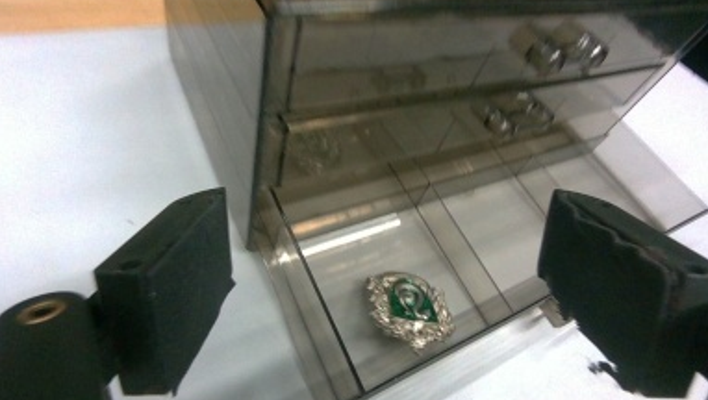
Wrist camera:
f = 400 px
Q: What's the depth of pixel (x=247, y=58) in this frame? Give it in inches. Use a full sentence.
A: Along the camera's viewing axis, pixel (x=247, y=58) is 4.1 inches out.
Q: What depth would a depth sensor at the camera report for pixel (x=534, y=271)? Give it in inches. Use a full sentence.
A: The depth at pixel (x=534, y=271) is 7.7 inches.
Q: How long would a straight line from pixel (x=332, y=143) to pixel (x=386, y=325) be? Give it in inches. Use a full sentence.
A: The real-world distance between pixel (x=332, y=143) and pixel (x=386, y=325) is approximately 2.8 inches.
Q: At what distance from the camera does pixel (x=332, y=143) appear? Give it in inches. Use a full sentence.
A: The depth of pixel (x=332, y=143) is 5.2 inches.
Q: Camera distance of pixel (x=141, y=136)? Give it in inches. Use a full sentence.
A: Pixel (x=141, y=136) appears at a camera distance of 7.3 inches.
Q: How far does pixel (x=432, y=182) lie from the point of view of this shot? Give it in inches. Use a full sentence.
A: The distance from the camera to pixel (x=432, y=182) comes out to 7.8 inches.
